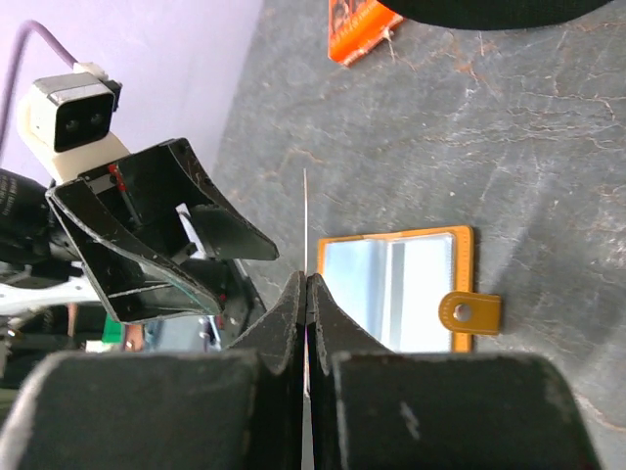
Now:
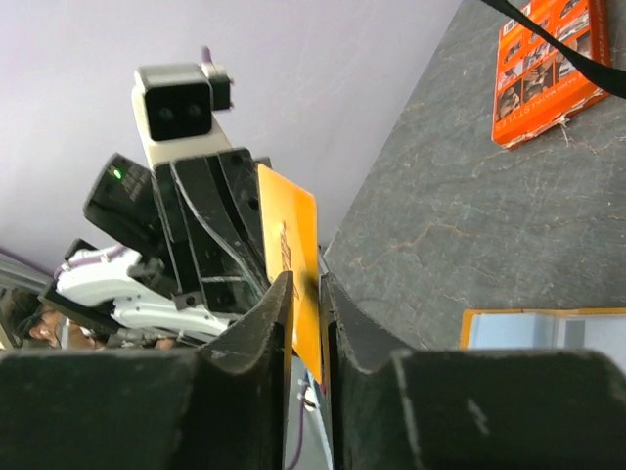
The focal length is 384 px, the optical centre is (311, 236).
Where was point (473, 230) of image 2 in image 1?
[324, 156]
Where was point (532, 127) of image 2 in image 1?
[361, 42]
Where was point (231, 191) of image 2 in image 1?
moved
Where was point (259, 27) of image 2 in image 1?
out of view
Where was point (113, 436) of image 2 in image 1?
on the gripper
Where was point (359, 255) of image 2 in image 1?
[235, 187]
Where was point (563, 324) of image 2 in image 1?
[390, 247]
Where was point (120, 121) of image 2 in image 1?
out of view
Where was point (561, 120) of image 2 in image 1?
[386, 34]
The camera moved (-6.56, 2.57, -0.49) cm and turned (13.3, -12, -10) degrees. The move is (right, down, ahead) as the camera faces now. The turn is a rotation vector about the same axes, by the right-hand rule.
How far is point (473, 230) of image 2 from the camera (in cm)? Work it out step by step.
In image 1: (324, 156)
Lens distortion: small
Corrected for the turn = (324, 156) rotated by (-13.3, 12, 10) degrees = (411, 256)
Disparity in x = 411 - 473 = -62 px
Pixels from centre = 411 - 311 = 100 px
Depth = (focal length · move right - pixels from centre · move ahead) / disparity = (384 · (-6.56) - 100 · (-0.49)) / (-62) = (-2519.04 - (-49)) / (-62) = -2470.04 / (-62) = 39.8 cm
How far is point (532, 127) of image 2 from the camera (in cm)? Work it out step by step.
In image 1: (361, 42)
Lens distortion: small
Corrected for the turn = (361, 42) rotated by (-13.3, 12, 10) degrees = (464, 154)
Disparity in x = 464 - 532 = -68 px
Pixels from centre = 464 - 311 = 153 px
Depth = (focal length · move right - pixels from centre · move ahead) / disparity = (384 · (-6.56) - 153 · (-0.49)) / (-68) = (-2519.04 - (-74.97)) / (-68) = -2444.07 / (-68) = 35.9 cm
